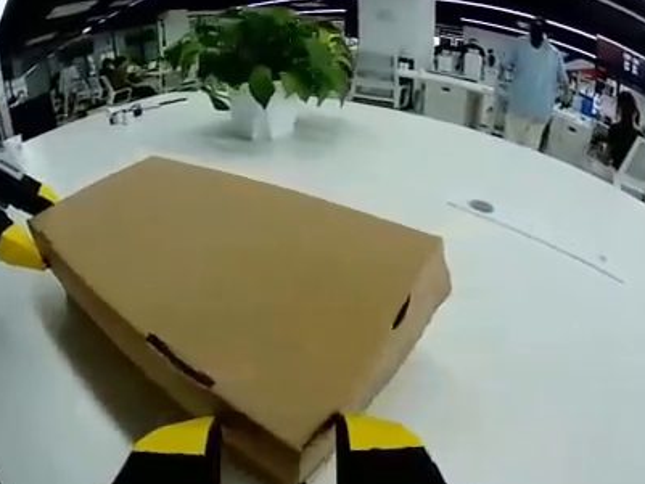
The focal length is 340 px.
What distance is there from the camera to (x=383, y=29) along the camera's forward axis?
15.706ft

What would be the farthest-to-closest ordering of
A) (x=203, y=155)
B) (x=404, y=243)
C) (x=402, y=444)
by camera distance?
(x=203, y=155) > (x=404, y=243) > (x=402, y=444)

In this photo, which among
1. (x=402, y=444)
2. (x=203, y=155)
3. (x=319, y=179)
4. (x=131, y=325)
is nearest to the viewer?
(x=402, y=444)

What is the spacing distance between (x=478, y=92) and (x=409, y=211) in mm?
2989

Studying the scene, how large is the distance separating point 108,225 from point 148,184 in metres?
0.063

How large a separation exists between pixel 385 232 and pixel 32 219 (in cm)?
27.9

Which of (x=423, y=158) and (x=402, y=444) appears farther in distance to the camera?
(x=423, y=158)

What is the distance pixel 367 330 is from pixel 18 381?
0.276 metres

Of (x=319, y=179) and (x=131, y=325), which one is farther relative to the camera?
(x=319, y=179)

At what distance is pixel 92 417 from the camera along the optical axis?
0.168 metres

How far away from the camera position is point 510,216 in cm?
44.8

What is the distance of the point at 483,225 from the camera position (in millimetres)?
416

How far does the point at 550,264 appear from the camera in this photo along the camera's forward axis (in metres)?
0.353

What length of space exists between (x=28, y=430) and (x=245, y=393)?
20.0cm

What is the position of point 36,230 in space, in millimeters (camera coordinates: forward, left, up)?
(197, 223, 15)

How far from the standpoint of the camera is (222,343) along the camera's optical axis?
0.409 ft

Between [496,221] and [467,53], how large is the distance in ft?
17.413

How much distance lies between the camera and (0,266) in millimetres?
299

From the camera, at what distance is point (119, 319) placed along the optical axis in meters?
0.137

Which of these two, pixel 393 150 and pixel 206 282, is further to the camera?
pixel 393 150

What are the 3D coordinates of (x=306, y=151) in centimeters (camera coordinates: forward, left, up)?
(62.0, 2.7, 16.9)

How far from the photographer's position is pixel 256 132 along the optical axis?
0.675 metres

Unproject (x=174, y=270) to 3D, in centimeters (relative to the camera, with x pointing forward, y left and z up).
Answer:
(16.2, 7.5, -1.4)
